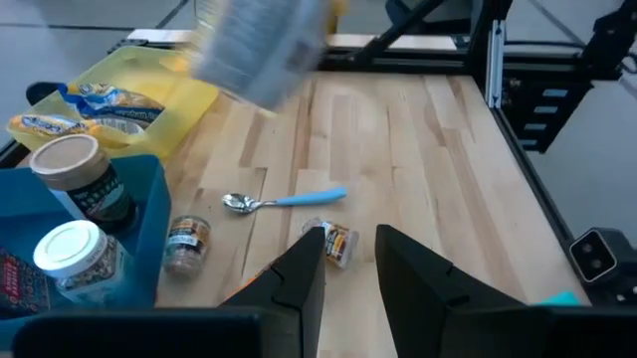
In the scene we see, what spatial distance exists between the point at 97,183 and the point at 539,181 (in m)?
0.542

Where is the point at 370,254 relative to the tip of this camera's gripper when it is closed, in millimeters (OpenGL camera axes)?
(46, -63, -254)

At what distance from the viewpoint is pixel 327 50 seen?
66.6cm

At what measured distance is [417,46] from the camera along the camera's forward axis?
0.709m

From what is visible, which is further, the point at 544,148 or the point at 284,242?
the point at 544,148

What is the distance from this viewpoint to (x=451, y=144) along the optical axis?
49.6 centimetres

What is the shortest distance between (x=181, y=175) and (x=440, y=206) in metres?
0.351

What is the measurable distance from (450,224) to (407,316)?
346mm

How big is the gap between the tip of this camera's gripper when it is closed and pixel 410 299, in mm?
38

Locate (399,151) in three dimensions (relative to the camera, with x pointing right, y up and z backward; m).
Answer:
(0.117, 0.045, -0.485)

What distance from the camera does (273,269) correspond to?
7.3 cm

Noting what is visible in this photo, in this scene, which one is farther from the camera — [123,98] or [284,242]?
[123,98]

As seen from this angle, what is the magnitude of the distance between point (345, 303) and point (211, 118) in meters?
0.374

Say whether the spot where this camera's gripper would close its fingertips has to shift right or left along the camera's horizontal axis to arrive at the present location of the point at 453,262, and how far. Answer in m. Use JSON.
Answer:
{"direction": "right", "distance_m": 0.137}

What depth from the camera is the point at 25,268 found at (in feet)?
1.020

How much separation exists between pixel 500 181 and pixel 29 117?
0.607m

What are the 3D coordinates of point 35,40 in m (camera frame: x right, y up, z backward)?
(-2.427, 1.202, -2.708)

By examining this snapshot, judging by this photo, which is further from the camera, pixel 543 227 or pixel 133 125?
pixel 133 125

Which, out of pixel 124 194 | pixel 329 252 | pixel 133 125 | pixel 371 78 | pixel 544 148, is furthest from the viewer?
pixel 544 148

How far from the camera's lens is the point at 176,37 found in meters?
0.737

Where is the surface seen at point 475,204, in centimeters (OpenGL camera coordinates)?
(19.9, -2.9, -41.5)

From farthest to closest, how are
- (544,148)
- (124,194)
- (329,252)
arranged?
1. (544,148)
2. (124,194)
3. (329,252)

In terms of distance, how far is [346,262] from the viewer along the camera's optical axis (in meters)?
0.343

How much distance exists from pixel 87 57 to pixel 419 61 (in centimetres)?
291.1

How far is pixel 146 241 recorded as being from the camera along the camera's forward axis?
0.312 m

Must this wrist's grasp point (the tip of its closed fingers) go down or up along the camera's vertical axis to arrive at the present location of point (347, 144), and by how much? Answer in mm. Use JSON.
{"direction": "up", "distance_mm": 76}

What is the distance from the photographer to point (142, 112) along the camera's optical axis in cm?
44.9
